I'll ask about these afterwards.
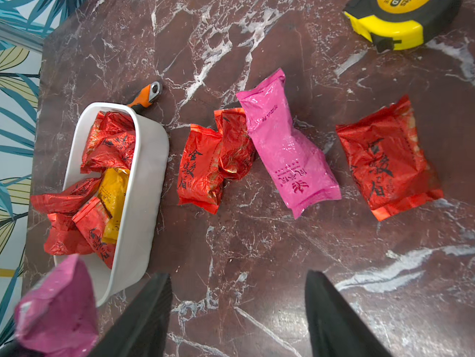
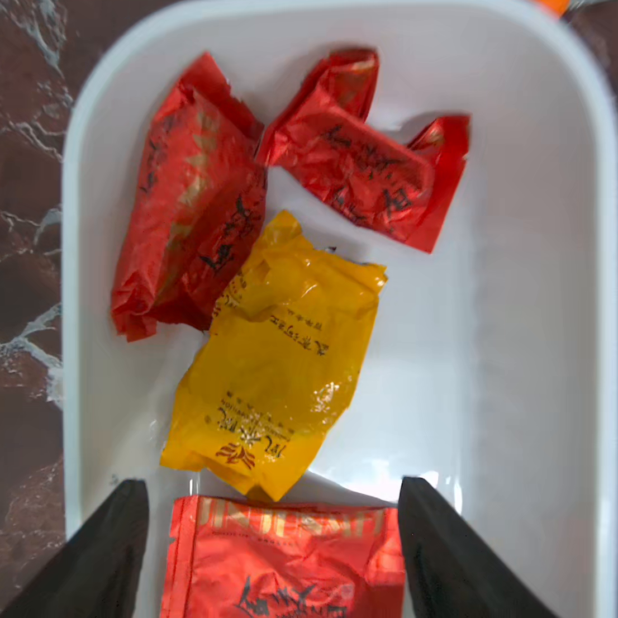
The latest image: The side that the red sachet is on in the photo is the left.
